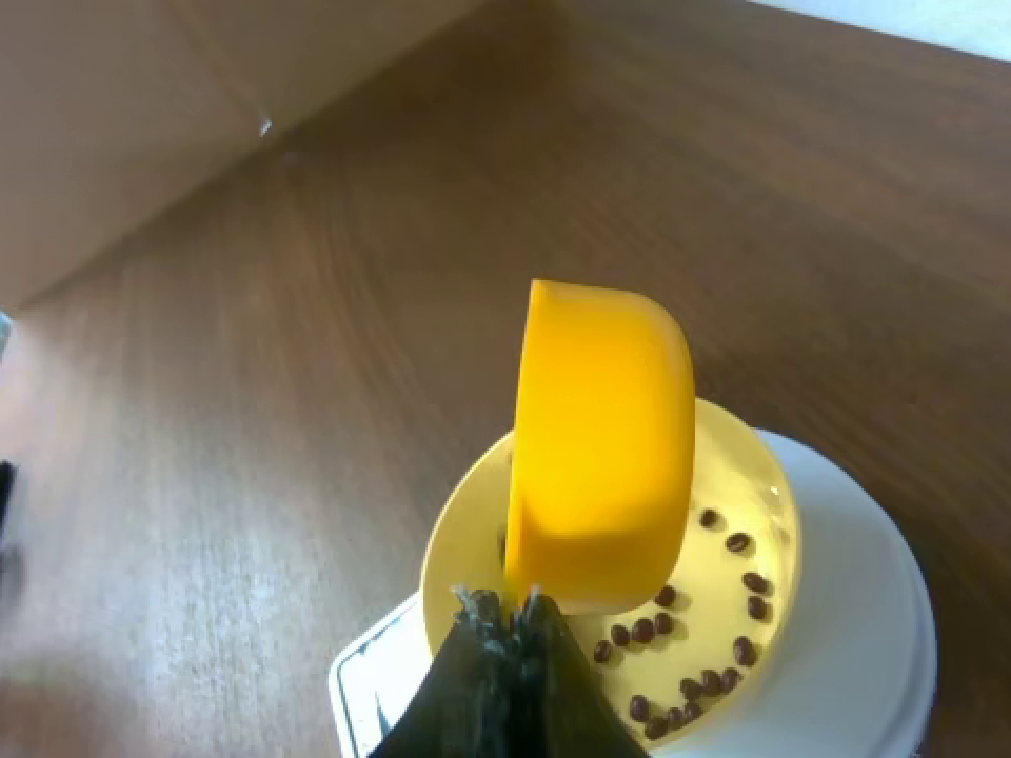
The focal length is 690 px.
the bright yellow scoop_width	3.0 cm.
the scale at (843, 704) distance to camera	19.4 cm.
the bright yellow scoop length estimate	5.6 cm.
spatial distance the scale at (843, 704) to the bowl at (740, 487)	6.9 cm.
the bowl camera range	22.7 cm.
